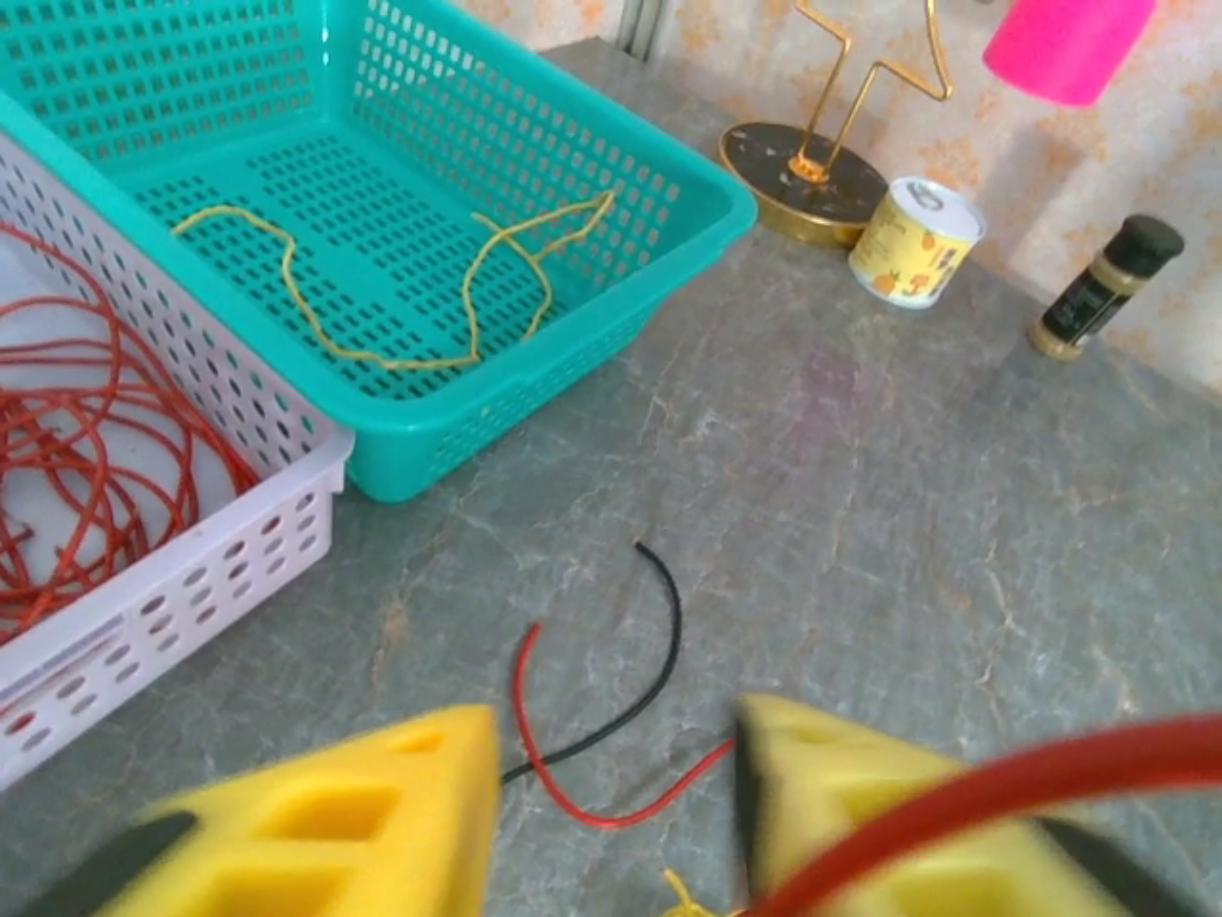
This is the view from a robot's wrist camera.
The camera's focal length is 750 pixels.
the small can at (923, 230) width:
6.9 centimetres
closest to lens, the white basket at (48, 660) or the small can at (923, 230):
the white basket
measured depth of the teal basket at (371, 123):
50.9 centimetres
